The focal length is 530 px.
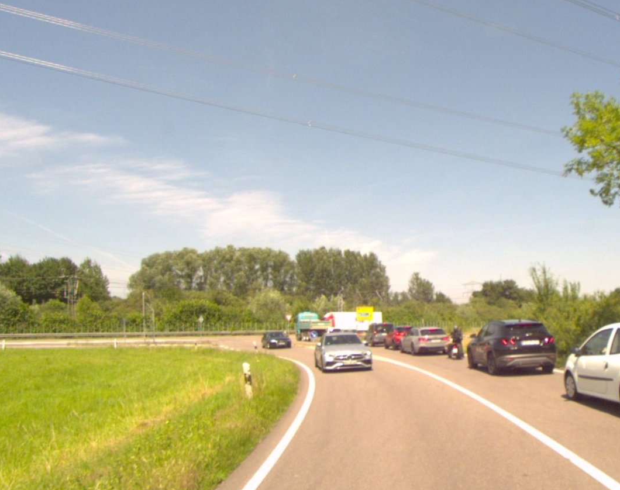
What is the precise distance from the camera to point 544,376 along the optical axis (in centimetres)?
1405

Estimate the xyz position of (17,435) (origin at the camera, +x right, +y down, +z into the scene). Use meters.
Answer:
(-6.70, 4.59, 13.80)

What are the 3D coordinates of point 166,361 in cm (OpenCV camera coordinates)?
(-902, 788, 3752)

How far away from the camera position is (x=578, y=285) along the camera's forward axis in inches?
1279

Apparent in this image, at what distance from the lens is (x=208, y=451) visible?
6948mm

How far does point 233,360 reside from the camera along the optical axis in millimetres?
33260

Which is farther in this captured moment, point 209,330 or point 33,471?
point 209,330

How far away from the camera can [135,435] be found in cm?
1116

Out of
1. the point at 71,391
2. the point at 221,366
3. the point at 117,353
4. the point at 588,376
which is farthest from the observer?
the point at 117,353

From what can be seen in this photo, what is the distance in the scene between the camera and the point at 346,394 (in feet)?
43.5

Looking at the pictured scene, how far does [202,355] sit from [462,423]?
1362 inches

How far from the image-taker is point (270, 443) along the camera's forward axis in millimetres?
8068

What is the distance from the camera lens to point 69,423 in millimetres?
15210

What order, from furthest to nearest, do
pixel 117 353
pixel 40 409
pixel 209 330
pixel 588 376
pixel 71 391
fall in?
pixel 209 330 > pixel 117 353 > pixel 71 391 > pixel 40 409 > pixel 588 376

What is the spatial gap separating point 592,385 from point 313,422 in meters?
4.95

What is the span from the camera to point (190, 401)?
50.2 ft

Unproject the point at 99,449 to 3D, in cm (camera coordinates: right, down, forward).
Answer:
(-360, 367, 1000)

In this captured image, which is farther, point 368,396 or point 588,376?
point 368,396

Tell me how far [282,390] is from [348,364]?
6807mm

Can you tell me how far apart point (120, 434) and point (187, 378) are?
12437 mm

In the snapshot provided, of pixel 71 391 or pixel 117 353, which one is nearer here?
pixel 71 391

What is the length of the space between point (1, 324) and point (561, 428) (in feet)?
259

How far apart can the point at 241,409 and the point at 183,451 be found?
12.4ft
